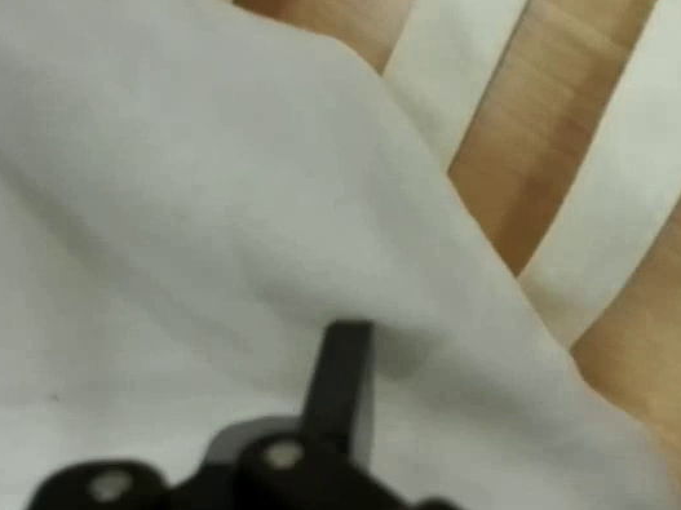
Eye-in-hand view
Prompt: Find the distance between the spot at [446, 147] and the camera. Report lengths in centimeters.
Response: 23.4 centimeters

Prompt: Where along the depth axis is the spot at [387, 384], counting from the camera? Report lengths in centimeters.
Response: 17.4 centimeters

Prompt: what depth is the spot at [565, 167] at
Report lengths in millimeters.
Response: 230 millimeters

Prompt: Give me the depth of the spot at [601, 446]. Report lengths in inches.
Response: 7.0 inches

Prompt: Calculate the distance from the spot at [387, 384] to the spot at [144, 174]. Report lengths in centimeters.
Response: 5.6 centimeters

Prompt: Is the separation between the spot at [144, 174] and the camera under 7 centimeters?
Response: no

